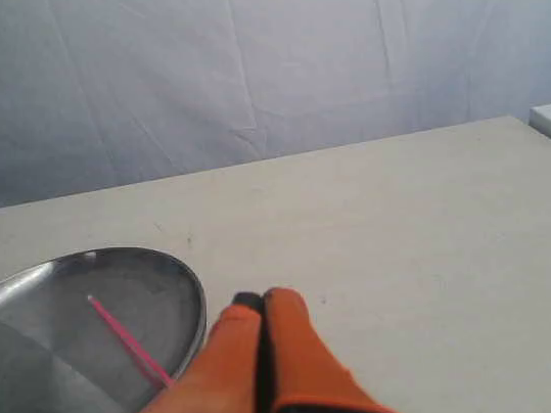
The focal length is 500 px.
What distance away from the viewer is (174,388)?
7.6cm

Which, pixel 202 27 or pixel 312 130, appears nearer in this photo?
pixel 202 27

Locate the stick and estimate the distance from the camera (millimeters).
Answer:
(126,339), 410 millimeters

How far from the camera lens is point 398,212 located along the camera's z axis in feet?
1.69

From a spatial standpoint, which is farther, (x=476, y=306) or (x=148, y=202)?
(x=148, y=202)

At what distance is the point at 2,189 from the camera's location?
814 millimetres

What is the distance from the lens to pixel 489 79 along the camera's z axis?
2.452 feet

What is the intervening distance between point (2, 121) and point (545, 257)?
0.74 metres

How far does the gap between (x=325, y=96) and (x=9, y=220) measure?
1.525 ft

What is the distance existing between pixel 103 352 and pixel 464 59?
0.62 m

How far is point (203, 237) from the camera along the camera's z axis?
534 millimetres

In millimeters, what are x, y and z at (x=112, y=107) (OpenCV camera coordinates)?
(-243, -147, 748)

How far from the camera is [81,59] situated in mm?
711

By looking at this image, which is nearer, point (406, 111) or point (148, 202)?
point (148, 202)

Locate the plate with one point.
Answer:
[2, 359]

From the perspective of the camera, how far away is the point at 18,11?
67.7cm

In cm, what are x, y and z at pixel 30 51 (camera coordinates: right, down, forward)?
(-34.5, -21.8, 70.4)

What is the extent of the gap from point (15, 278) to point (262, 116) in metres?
0.41

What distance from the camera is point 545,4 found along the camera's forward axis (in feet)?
2.30
